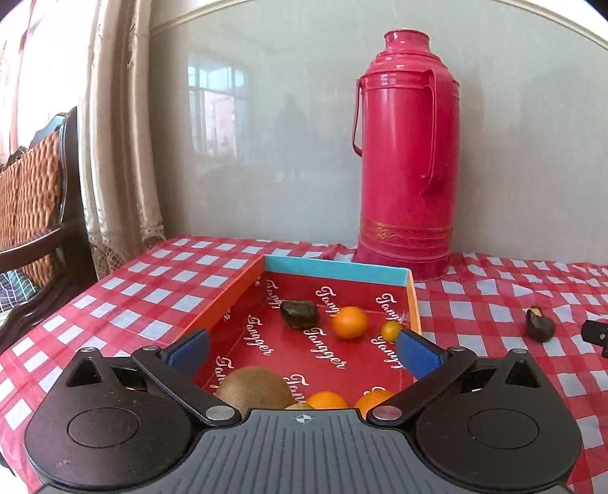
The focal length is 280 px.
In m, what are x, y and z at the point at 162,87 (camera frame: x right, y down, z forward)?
(-0.331, -0.405, 0.508)

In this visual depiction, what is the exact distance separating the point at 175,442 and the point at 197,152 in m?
0.61

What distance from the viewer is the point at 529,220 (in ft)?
1.35

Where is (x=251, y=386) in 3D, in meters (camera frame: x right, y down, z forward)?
(-0.033, 0.077, 0.163)

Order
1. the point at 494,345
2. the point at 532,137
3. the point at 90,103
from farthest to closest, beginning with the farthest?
the point at 90,103
the point at 532,137
the point at 494,345

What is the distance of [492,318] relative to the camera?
0.906ft

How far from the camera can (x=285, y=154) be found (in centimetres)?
50.3

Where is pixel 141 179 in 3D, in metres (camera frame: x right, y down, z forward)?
(-0.354, -0.179, 0.525)

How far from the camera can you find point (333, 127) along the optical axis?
461 mm

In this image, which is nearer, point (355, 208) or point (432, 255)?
point (432, 255)

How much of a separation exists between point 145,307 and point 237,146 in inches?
14.12

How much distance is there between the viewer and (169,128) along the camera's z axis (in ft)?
1.78

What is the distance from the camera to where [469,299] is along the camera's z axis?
31.7cm

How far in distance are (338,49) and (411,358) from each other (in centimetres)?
50.7

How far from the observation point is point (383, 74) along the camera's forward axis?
0.938 ft

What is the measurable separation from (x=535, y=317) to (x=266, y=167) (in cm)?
49.9

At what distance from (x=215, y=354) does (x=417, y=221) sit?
279mm

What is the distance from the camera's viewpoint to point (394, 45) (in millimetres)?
286

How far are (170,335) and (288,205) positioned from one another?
0.35 meters

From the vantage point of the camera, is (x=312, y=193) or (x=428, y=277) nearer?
(x=428, y=277)

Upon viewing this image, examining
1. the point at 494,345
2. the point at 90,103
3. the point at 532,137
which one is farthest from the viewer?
the point at 90,103

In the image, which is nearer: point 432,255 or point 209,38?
point 432,255

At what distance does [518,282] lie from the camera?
339 millimetres
